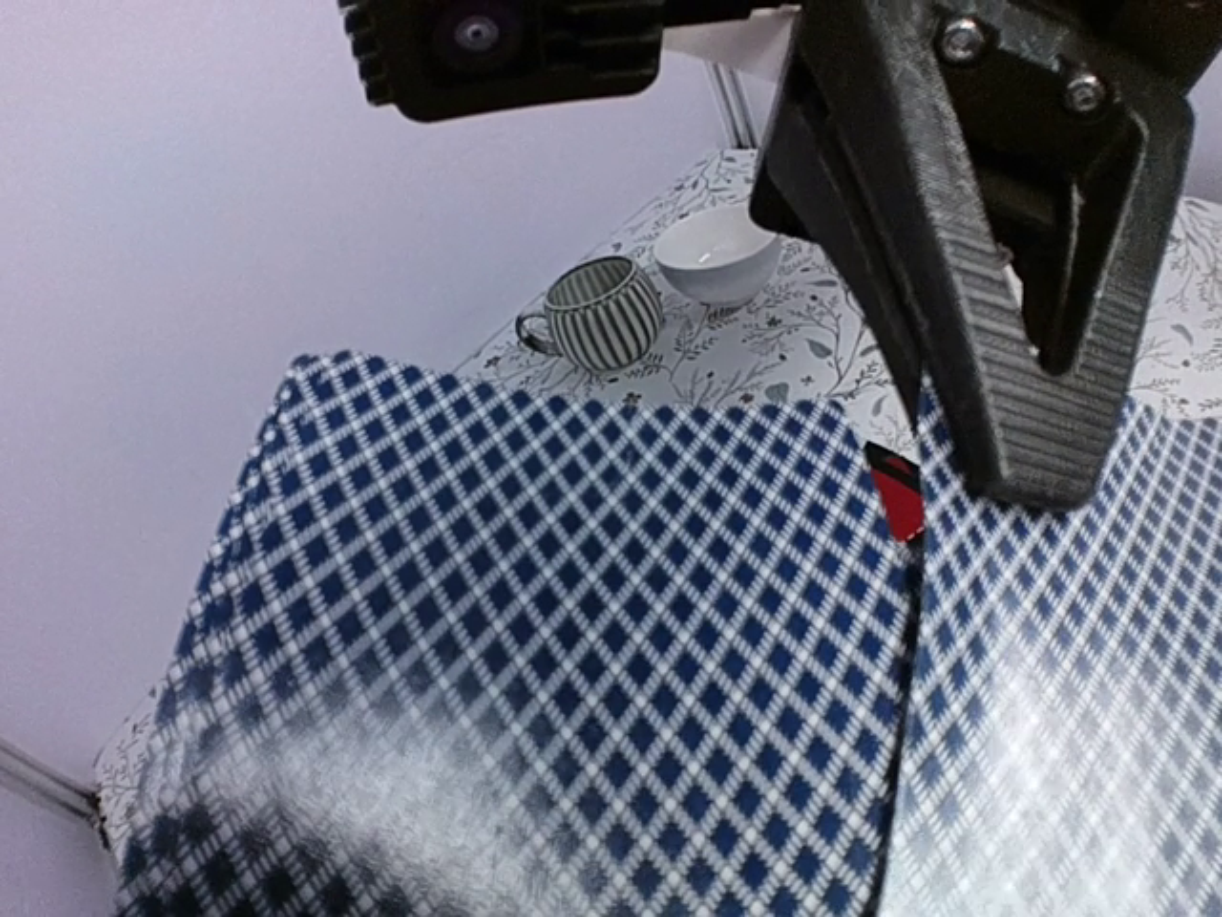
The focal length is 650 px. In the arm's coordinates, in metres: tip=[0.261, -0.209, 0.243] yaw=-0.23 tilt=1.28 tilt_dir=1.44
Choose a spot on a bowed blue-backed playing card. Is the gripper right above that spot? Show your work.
Bowed blue-backed playing card: pixel (524, 654)
Going straight down, the gripper lands at: (607, 779)
Offset right in the image ≈ 0.011 m (measured parallel to the ground, though from here the point appears left of the landing spot)
Offset up in the image ≈ -0.007 m (measured parallel to the ground, though from here the point appears above the landing spot)
Image right, in the arm's axes = (cos(yaw), sin(yaw)) = (cos(-0.23), sin(-0.23)) = (0.974, -0.228)
Image up, in the arm's axes = (-sin(yaw), cos(yaw)) = (0.228, 0.974)
Move = offset right × image right + offset up × image up = 0.011 × (0.974, -0.228) + (-0.007) × (0.228, 0.974) = (0.009, -0.009) m
Target = tip + move = (0.261, -0.209) + (0.009, -0.009) = (0.270, -0.218) m
Distance to move = √(0.009² + (-0.009)²) = 0.013 m
Lined up (within 0.02 m)? 0.013 < 0.02, so yes
